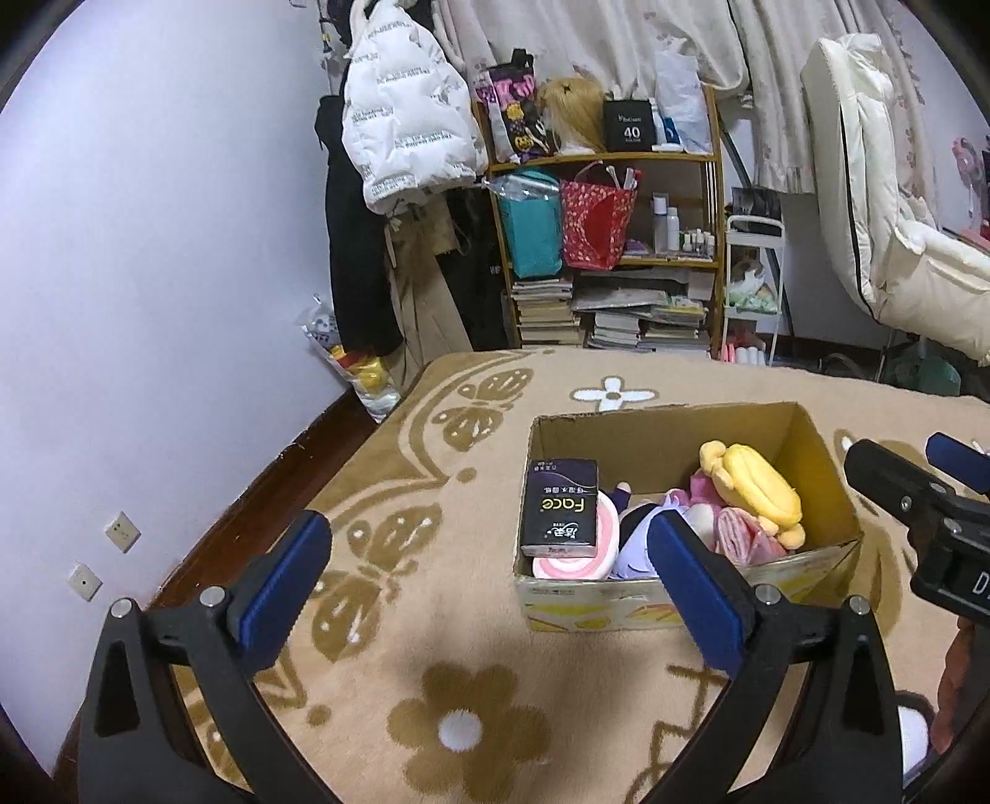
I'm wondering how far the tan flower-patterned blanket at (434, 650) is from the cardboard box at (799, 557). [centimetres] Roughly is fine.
around 28 cm

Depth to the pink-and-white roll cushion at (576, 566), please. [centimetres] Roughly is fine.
around 22 cm

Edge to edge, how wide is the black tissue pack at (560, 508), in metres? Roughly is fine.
around 0.05 m

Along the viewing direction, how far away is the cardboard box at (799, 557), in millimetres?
around 160 mm

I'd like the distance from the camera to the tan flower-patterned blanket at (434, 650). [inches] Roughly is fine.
around 10 in

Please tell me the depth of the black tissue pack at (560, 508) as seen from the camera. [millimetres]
around 230 mm

